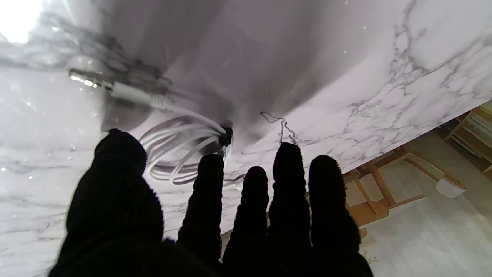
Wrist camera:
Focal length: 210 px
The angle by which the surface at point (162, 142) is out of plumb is 83°.
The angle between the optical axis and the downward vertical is 61°.
